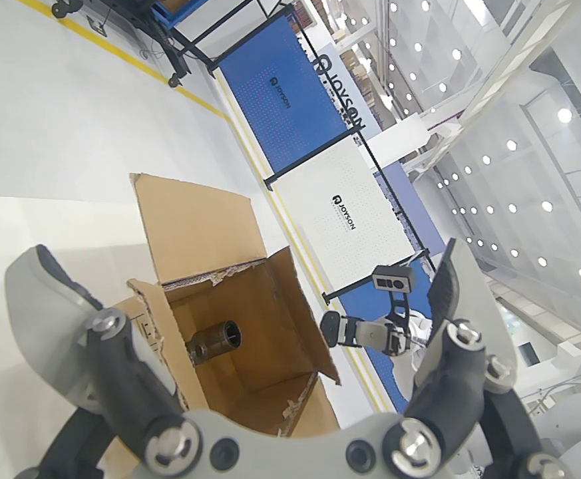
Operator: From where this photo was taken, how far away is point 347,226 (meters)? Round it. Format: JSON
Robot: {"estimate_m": 3.16}
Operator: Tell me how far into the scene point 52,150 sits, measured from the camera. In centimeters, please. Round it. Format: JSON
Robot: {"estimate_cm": 122}
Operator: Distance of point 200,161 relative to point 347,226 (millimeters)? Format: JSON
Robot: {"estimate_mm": 1545}
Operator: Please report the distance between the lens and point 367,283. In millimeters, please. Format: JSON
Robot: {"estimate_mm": 3216}
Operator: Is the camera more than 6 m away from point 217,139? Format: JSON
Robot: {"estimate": false}
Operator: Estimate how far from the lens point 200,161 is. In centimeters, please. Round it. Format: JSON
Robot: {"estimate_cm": 232}
